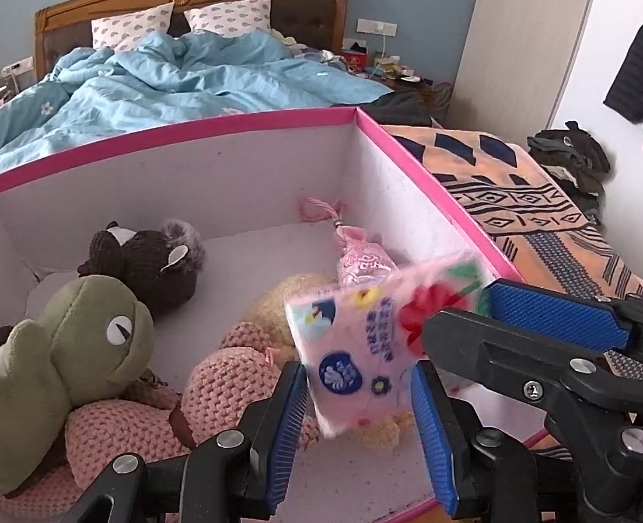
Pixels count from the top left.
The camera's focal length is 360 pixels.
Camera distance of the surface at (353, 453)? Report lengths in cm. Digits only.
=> 17.6
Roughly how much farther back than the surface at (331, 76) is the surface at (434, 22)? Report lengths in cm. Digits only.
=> 73.8
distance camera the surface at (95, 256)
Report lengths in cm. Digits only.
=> 17.4
